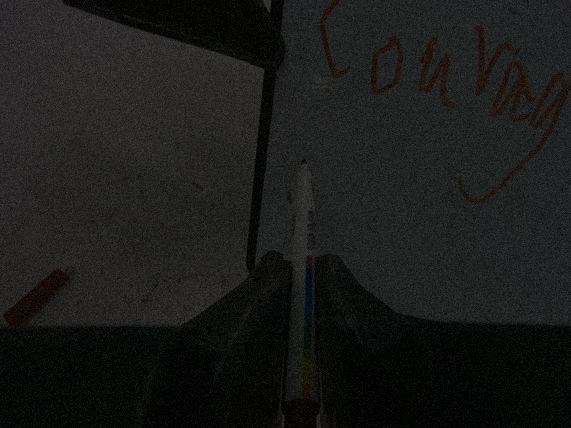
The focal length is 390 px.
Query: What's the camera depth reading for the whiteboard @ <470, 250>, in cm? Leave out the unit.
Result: 21.3
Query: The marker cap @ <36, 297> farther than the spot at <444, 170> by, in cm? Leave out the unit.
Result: 7.3
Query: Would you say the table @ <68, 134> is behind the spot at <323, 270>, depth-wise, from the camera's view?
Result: Yep
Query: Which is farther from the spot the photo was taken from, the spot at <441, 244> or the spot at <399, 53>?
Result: spot at <441, 244>
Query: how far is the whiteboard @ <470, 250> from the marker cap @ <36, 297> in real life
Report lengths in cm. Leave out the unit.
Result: 27.8
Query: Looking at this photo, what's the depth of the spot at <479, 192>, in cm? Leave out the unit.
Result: 19.5
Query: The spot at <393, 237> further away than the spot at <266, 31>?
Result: Yep
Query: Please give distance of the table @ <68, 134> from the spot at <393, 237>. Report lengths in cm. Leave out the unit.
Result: 30.1
